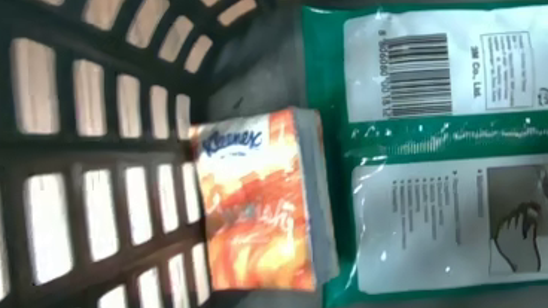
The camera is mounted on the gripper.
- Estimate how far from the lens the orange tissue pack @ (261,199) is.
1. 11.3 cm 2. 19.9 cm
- 2. 19.9 cm
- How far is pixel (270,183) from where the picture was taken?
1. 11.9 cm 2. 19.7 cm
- 2. 19.7 cm
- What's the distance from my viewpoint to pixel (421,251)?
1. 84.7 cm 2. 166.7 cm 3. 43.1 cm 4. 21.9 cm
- 4. 21.9 cm
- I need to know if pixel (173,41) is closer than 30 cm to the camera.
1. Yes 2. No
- 1. Yes
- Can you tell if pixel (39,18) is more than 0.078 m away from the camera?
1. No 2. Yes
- 2. Yes
